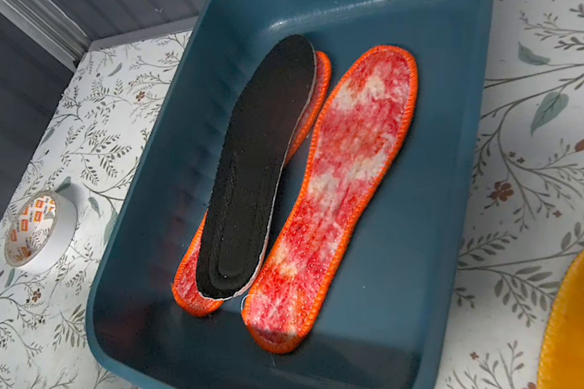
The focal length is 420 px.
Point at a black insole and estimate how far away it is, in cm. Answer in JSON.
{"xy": [273, 100], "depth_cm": 36.7}
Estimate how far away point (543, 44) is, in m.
0.292
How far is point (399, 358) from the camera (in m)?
0.255
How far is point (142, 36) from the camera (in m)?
0.607
